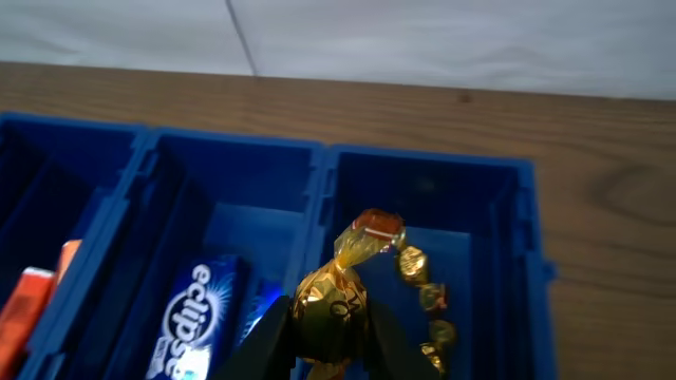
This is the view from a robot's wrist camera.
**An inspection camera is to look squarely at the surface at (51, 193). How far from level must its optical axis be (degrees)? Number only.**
1

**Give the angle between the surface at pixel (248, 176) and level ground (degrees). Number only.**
85

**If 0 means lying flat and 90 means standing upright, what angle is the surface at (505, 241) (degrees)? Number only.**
89

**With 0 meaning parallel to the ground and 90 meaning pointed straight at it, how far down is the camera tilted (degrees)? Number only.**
61

